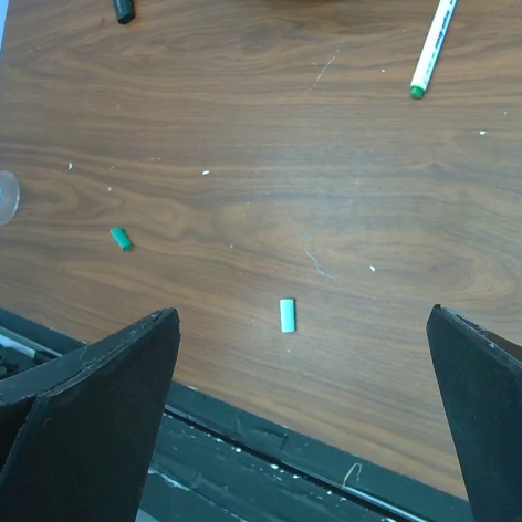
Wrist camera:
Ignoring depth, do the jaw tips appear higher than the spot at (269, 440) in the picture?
Yes
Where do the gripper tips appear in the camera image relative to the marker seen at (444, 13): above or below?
Below
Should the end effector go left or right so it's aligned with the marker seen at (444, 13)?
Right
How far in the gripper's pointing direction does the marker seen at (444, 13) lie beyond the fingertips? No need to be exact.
30 cm
